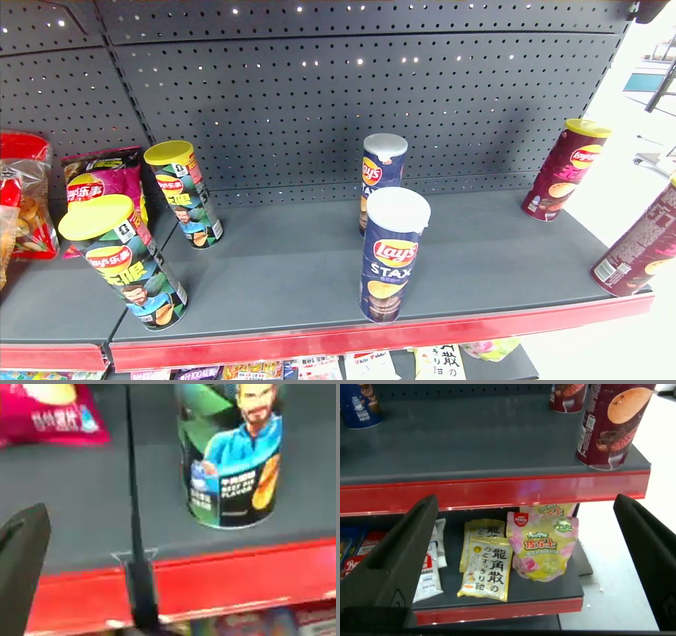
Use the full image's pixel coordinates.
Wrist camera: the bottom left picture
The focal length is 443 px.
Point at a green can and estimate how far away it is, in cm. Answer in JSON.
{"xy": [234, 413], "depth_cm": 23.6}
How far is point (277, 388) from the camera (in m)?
0.238
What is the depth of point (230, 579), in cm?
27.7
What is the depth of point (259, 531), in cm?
28.5
